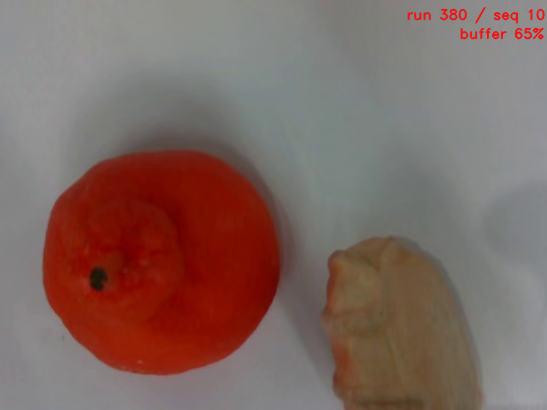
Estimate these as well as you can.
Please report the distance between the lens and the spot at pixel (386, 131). 0.193 m
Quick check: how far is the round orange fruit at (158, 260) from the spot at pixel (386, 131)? 0.098 m
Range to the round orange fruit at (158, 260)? 0.146 m
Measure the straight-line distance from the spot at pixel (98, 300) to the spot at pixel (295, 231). 0.076 m
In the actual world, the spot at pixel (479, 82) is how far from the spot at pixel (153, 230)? 0.129 m
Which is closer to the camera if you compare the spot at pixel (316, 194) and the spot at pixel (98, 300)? the spot at pixel (98, 300)
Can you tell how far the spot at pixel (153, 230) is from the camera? 0.148 m
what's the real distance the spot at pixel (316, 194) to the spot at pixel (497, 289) 0.073 m
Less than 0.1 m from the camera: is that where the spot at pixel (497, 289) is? no
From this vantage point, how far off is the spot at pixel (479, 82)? 0.192 m
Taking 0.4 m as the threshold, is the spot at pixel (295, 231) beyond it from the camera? no
